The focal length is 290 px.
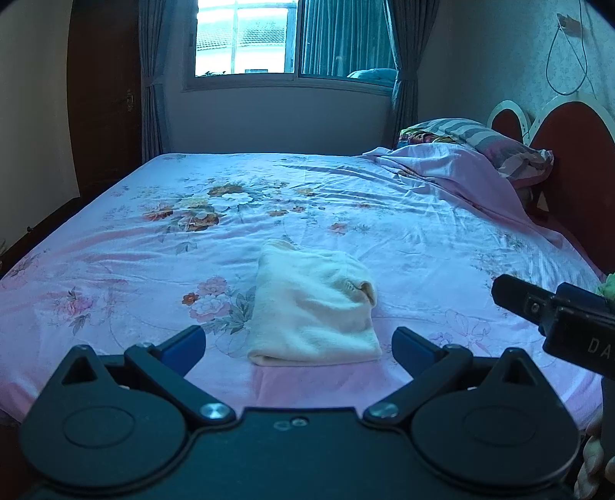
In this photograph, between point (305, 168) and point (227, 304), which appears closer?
point (227, 304)

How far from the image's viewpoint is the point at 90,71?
1568 millimetres

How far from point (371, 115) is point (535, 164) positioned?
1.374 m

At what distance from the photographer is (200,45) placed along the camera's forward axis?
1741 millimetres

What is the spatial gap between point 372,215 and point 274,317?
20.14 inches

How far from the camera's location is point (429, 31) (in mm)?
1518

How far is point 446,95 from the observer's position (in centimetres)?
179.8

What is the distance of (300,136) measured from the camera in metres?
2.030

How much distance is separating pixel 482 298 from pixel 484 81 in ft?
5.736

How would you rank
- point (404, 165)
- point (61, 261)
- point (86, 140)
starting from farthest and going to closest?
point (86, 140) → point (404, 165) → point (61, 261)

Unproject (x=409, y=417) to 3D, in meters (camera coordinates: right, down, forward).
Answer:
(0.026, 0.038, 0.058)

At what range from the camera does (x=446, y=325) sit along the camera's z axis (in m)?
0.444

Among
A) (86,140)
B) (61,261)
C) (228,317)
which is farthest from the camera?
(86,140)

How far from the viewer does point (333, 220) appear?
76.4 cm

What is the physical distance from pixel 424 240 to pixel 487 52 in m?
1.719

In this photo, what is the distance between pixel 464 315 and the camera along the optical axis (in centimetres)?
46.1

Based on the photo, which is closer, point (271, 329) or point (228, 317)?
point (271, 329)

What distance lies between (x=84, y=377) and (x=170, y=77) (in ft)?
7.942

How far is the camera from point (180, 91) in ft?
5.929

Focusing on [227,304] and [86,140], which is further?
[86,140]

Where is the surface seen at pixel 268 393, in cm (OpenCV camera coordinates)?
(-4.1, 16.7, 33.1)

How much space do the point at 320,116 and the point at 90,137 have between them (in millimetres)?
2068

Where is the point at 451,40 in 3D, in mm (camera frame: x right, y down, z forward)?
(1212, -1778, 1548)
